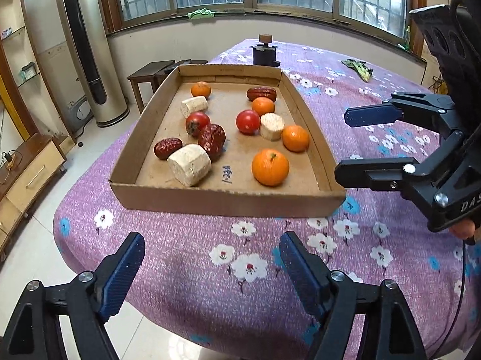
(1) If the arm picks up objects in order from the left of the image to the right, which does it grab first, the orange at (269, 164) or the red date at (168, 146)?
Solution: the red date
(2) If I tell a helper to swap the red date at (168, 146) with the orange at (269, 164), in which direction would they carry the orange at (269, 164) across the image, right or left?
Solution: left
